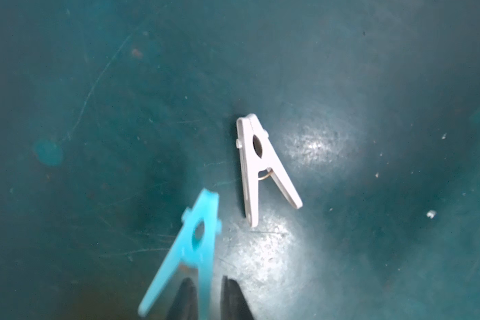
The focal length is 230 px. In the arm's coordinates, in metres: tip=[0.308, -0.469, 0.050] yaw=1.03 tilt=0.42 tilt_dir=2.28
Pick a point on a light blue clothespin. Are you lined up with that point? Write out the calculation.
Light blue clothespin: at (192, 252)
Spot straight below the gripper: (204, 259)
Error right in the picture ≈ -0.007 m
Error up in the picture ≈ 0.004 m
Picture right, in the arm's axes = (cos(yaw), sin(yaw)) = (cos(1.03), sin(1.03)) = (0.515, 0.857)
Picture up, in the arm's axes = (-sin(yaw), cos(yaw)) = (-0.857, 0.515)
Move = error right × picture right + error up × picture up = -0.007 × (0.515, 0.857) + 0.004 × (-0.857, 0.515) = (-0.007, -0.004) m
Goal = tip + move = (0.308, -0.469) + (-0.007, -0.004) = (0.301, -0.473) m
Distance to move = √((-0.007)² + (-0.004)²) = 0.008 m
Lined up (within 0.02 m)? 0.008 < 0.02, so yes
